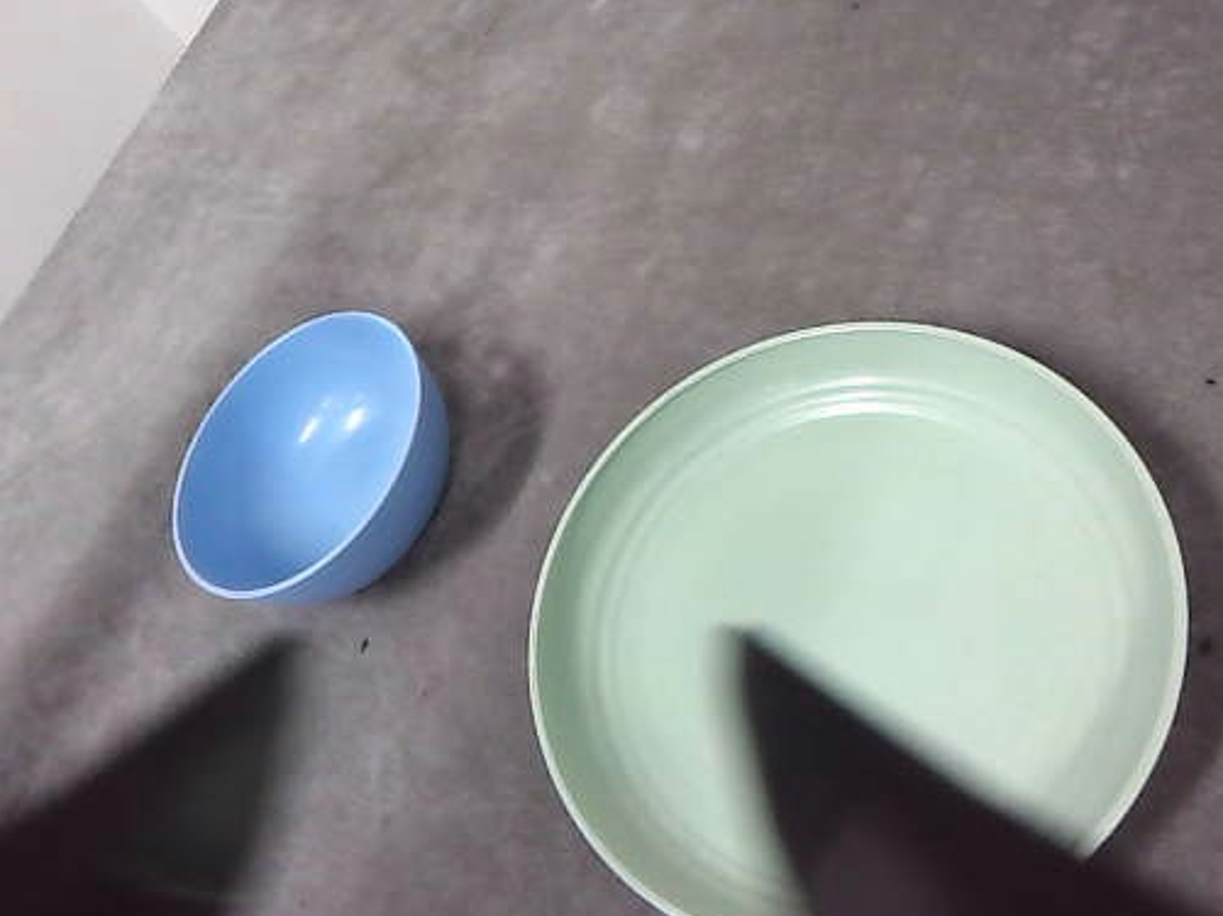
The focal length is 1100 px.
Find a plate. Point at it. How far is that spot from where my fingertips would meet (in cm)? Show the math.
Where the fingertips would meet: pixel (516, 664), depth ≈ 12.3 cm
Plate: pixel (906, 550), depth ≈ 35.5 cm
Ahead = object depth - fingertip depth = 35.5 - 12.3 = 23.2 cm
Right of the fingertips ≈ 12.7 cm
Down from the fingertips ≈ 1.9 cm
Straight-line distance = sqrt(ahead^2 + right^2 + down^2) = sqrt(23.2^2 + 12.7^2 + 1.9^2) = 26.5 cm
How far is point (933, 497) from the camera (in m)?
0.357
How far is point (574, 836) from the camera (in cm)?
37.0
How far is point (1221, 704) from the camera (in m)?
0.291
